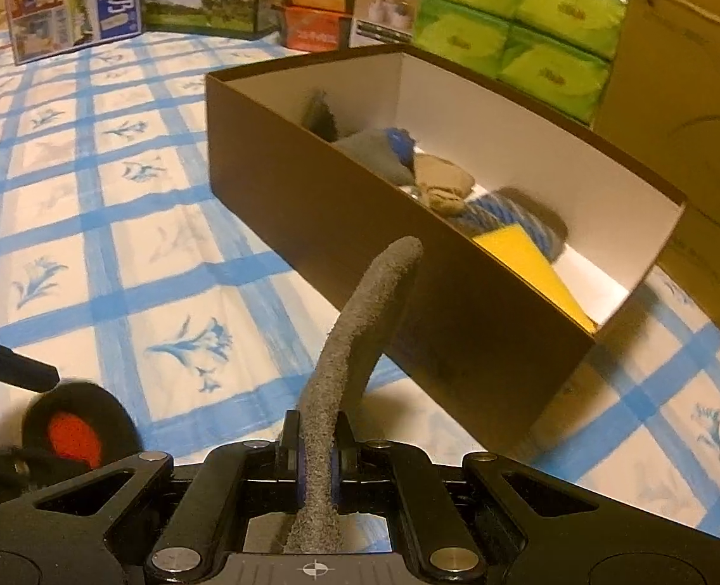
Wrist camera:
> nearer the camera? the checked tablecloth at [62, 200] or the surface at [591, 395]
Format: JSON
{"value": "surface at [591, 395]"}
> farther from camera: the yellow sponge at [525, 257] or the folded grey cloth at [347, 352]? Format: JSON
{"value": "yellow sponge"}
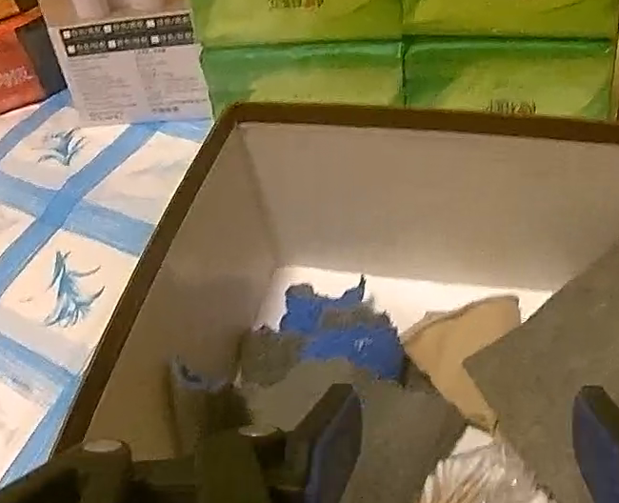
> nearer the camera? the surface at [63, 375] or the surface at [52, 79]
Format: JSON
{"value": "surface at [63, 375]"}
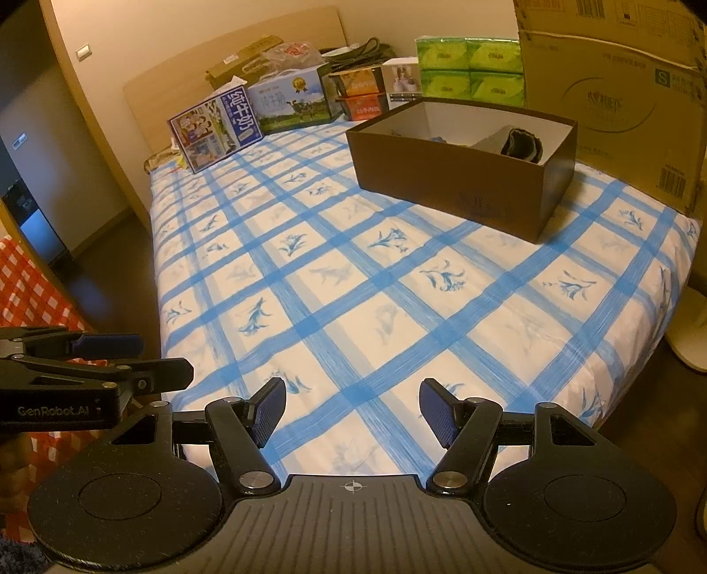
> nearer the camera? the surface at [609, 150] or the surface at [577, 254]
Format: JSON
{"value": "surface at [577, 254]"}
